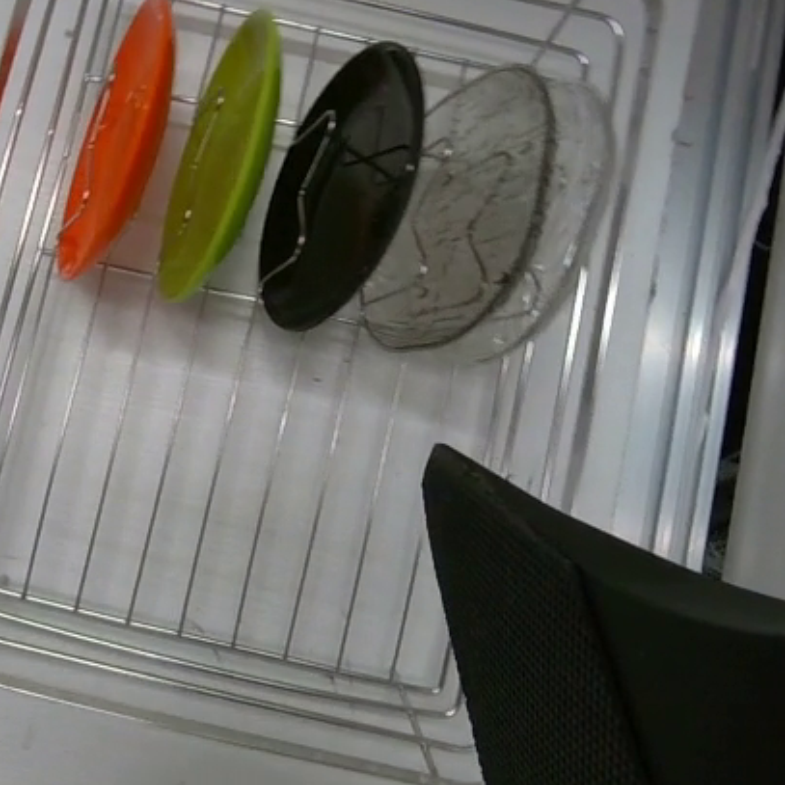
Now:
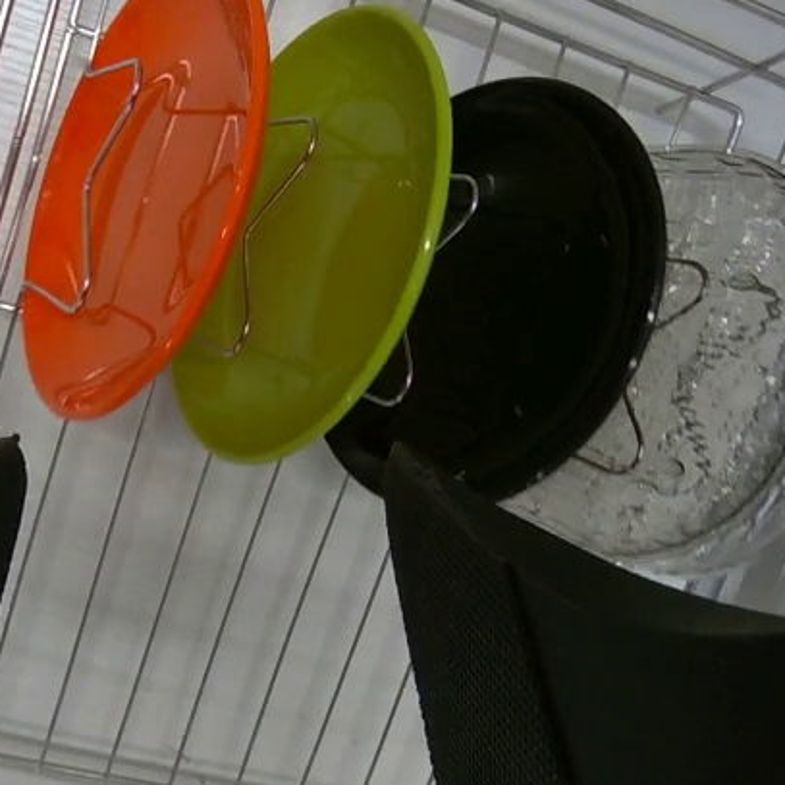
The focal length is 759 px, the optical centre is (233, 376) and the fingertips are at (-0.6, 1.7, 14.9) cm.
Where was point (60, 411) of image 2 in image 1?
[62, 276]
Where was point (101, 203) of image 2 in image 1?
[97, 157]
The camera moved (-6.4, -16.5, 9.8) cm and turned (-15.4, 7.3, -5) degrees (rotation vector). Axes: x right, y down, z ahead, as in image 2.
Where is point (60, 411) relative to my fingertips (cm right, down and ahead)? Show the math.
In image 1: (62, 276)
Lens distortion: small
Corrected for the turn = (62, 276) rotated by (15.4, -7.3, 5) degrees = (-42, 25)
Shift in y = 25 - 411 = -386 px
Pixels from centre = 25 - 376 = -351 px
Depth = (focal length · move down - pixels from centre · move ahead) / shift = (759 · (-16.5) - (-351) · 9.8) / (-386) = (-12523.5 - (-3439.8)) / (-386) = -9083.7 / (-386) = 23.5 cm
Right of the camera = (x - centre x) · depth / focal length = (60 - 233) · 23.5 / 759 = -5.4 cm
Down from the camera = (y - centre y) · depth / focal length = (411 - 376) · 23.5 / 759 = 1.1 cm
From the fingertips = (right, down, depth) - fingertips = (-5.4, 1.1, 23.5) - (-0.6, 1.7, 14.9) = (-4.8, -0.6, 8.6) cm
Would the fingertips close on that exact spot? no
